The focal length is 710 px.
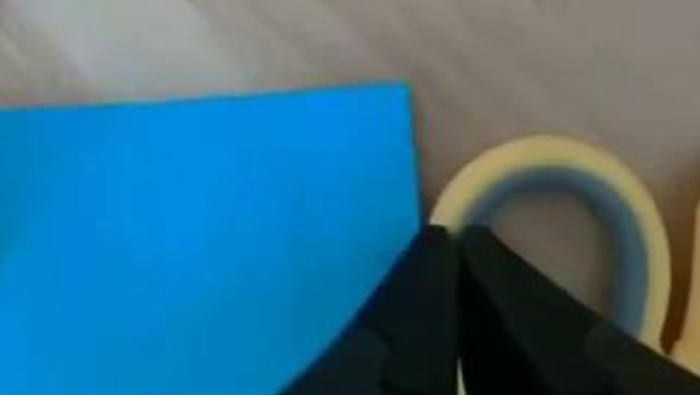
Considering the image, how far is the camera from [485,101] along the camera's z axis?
106 millimetres

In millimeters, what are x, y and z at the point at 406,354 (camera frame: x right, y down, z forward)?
(5, 15, 68)

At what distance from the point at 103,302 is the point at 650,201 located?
81mm

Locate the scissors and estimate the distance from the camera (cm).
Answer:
[659, 252], 9.9 cm

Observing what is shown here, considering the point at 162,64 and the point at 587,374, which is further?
the point at 162,64

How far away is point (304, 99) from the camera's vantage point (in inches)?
4.16

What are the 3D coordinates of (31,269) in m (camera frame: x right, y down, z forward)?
(-0.047, 0.010, 0.108)

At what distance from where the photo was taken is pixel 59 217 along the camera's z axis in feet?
0.356

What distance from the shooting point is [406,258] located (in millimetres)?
94

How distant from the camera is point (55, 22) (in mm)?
110

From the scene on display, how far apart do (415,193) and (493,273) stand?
2.1 centimetres

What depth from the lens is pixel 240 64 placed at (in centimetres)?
10.8

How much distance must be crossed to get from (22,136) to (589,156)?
8.5 centimetres

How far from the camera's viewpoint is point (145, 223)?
10.8 cm

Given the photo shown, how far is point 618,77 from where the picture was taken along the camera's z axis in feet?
0.342

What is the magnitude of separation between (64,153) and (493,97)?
0.066 m
